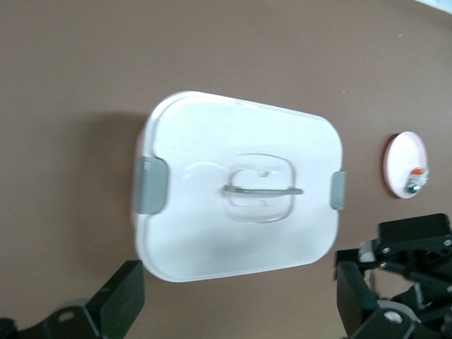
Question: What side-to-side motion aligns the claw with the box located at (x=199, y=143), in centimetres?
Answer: 6.7 to the left

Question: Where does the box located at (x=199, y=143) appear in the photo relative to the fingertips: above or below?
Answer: above

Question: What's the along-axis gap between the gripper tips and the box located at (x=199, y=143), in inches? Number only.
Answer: 9.9

